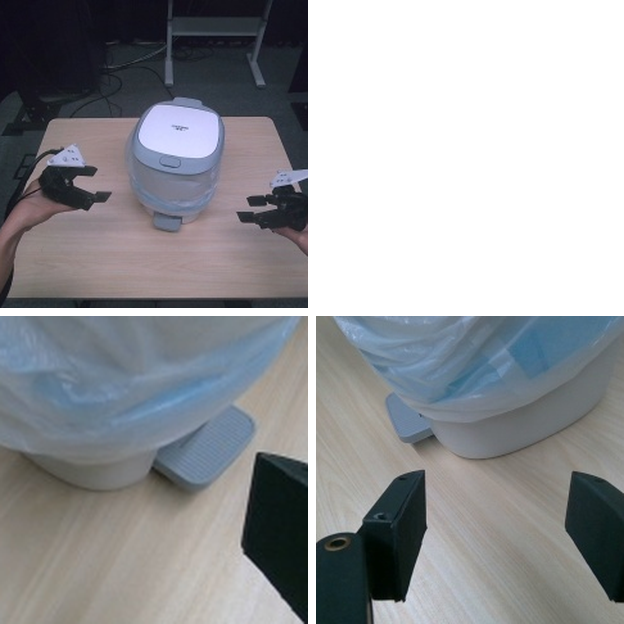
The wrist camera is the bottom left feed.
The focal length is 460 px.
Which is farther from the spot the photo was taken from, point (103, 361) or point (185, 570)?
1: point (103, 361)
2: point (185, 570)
2
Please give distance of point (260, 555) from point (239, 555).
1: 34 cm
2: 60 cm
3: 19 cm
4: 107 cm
3
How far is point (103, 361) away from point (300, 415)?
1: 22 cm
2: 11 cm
1
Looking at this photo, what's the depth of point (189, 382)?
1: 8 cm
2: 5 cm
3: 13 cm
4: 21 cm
4
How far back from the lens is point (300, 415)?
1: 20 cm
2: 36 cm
2
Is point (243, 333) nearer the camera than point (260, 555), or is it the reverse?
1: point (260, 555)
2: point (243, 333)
1
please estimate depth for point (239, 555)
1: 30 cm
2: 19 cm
1
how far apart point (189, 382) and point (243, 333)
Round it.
3 cm.
